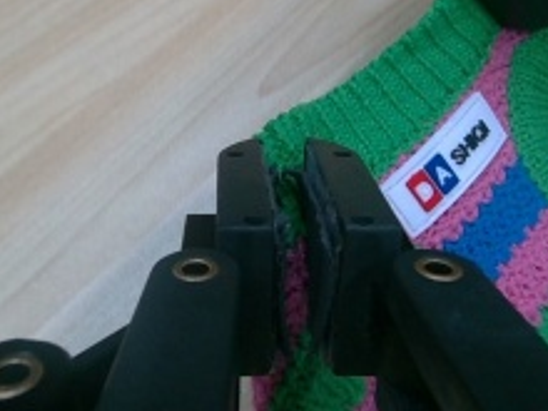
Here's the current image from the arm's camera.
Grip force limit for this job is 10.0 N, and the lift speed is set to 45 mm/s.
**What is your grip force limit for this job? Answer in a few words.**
10.0 N

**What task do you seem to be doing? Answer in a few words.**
Gripping a knitted garment

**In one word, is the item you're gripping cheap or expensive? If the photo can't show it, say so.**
Unknown

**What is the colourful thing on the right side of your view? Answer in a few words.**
A knitted garment

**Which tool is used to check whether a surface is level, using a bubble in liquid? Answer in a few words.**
A spirit level

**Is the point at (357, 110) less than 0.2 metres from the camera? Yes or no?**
Yes.

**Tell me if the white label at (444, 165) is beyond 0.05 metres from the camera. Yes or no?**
Yes.

